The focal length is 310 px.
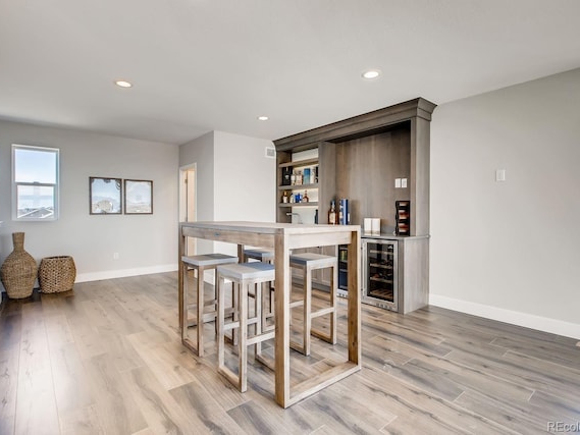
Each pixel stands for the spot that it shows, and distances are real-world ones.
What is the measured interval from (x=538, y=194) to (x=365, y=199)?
2005 mm

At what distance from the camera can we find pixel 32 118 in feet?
13.8

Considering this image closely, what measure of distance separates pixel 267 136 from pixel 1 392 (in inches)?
171

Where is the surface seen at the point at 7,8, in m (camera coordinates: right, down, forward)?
(-1.77, -1.31, 1.92)

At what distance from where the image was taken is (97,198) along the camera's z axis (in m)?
5.10

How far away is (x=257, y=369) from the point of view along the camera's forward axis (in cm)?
225

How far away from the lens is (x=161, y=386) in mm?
2002

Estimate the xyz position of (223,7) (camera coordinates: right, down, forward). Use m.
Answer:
(-0.42, -1.32, 1.94)

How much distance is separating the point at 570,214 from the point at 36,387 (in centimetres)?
439

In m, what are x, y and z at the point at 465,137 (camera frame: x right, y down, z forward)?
(1.96, -0.90, 3.48)

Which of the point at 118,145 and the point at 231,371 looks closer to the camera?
the point at 231,371

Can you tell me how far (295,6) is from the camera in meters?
1.94

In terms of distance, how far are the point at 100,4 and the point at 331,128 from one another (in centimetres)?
316

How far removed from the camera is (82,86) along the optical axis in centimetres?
309

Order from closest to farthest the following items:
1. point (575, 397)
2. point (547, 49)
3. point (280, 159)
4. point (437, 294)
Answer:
point (575, 397) < point (547, 49) < point (437, 294) < point (280, 159)

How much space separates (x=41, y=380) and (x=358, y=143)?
171 inches

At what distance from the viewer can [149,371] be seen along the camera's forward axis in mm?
2194

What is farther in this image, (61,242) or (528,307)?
(61,242)

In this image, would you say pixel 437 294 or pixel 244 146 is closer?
pixel 437 294

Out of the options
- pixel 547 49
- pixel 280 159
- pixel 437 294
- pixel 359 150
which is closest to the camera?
pixel 547 49

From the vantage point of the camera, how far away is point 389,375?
2.16 metres

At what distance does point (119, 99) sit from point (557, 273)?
481 centimetres

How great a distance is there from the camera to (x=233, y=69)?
279 centimetres
